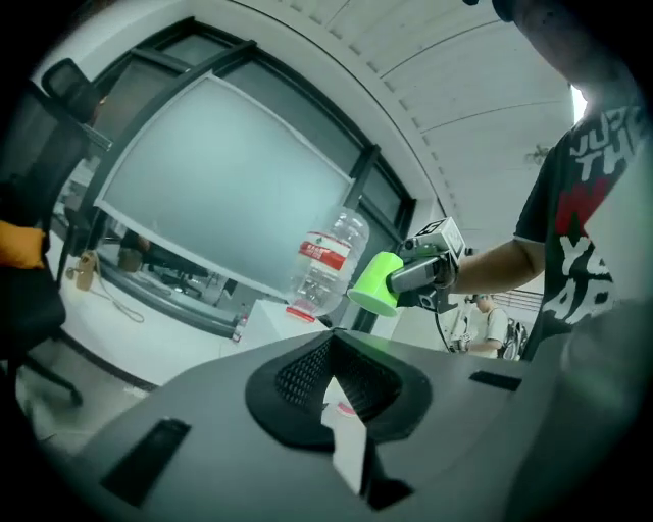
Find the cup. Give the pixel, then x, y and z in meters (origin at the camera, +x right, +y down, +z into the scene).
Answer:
[377,284], at (0.060, 0.031, 0.181)

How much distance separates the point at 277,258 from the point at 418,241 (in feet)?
3.255

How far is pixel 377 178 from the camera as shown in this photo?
1661mm

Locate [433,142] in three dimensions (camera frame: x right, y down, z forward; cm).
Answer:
(118.9, -132.7, 128.4)

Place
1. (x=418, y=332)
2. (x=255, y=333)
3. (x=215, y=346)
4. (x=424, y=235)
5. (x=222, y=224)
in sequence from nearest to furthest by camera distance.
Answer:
(x=424, y=235) → (x=255, y=333) → (x=215, y=346) → (x=222, y=224) → (x=418, y=332)

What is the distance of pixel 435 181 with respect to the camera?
5.251 feet

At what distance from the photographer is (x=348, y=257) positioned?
556 millimetres

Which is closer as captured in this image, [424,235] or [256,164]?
[424,235]

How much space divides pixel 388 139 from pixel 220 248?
1.800 metres

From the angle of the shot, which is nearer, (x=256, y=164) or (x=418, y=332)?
(x=256, y=164)

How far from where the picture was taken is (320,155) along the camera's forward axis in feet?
3.878

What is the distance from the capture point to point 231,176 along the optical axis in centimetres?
85.5

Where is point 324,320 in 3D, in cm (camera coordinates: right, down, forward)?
(-2.5, 60.2, 145.7)

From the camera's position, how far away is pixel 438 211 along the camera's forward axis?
1.784m

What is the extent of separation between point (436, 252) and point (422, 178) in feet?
6.152

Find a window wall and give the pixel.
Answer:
[225,174]

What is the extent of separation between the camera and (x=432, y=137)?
1.236 meters

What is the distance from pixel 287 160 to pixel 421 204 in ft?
5.684

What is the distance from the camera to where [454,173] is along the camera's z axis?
1473 mm
